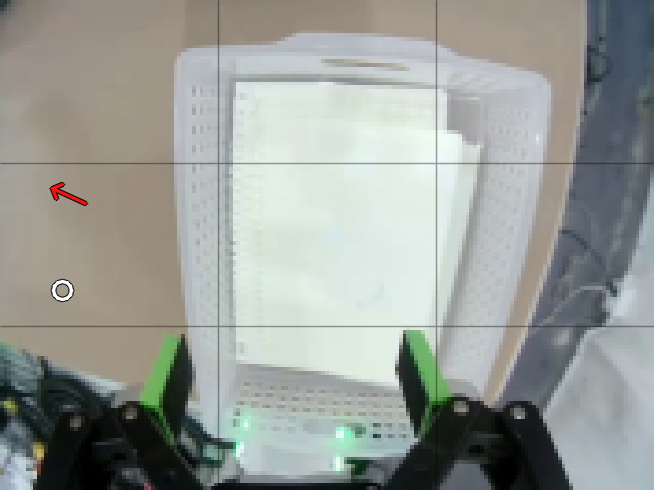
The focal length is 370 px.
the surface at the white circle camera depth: 323mm
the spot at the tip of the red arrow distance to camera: 284mm
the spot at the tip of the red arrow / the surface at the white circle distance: 111mm
